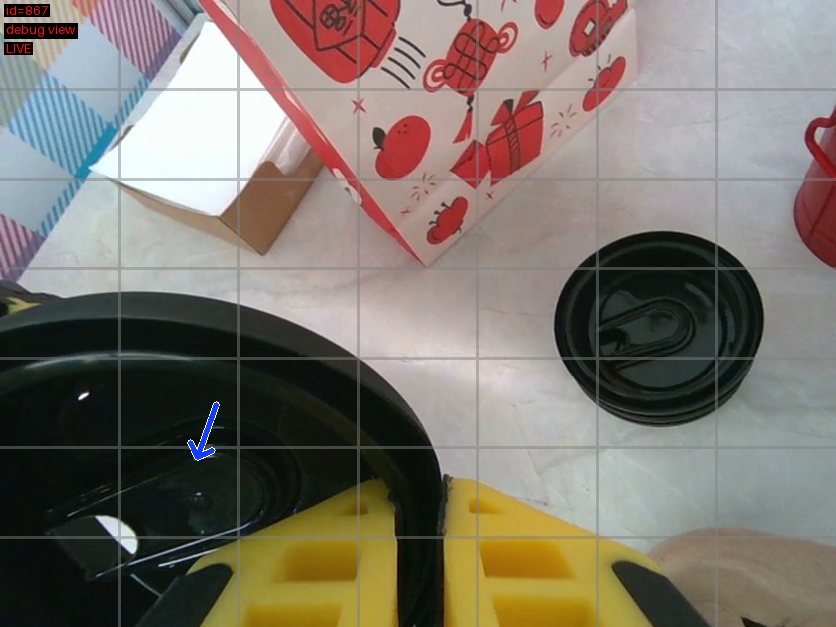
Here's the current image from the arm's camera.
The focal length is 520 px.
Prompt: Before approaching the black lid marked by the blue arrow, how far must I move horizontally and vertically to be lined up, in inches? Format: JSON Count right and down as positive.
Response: {"right_in": -1.7, "down_in": -0.2}

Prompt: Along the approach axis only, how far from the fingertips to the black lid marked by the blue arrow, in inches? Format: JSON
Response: {"answer_in": 0.3}

